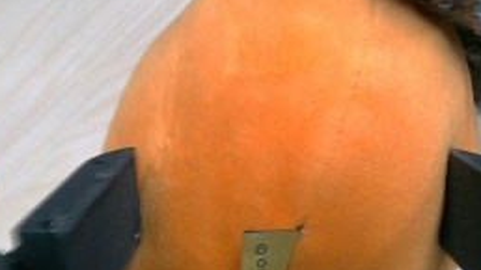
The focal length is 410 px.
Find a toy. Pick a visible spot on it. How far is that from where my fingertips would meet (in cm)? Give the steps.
Where the fingertips would meet: at (288, 168), depth: about 11.2 cm
Toy: at (295, 127), depth: about 7.6 cm
Forward = object depth - fingertip depth = 7.6 - 11.2 = -3.6 cm
Right of the fingertips: about -0.2 cm
Down from the fingertips: about -1.0 cm
Total distance = sqrt(forward^2 + right^2 + down^2) = sqrt((-3.6)^2 + (-0.2)^2 + (-1.0)^2) = 3.7 cm
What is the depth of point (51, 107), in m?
0.242
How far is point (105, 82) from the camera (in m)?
0.259
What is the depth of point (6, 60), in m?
0.278
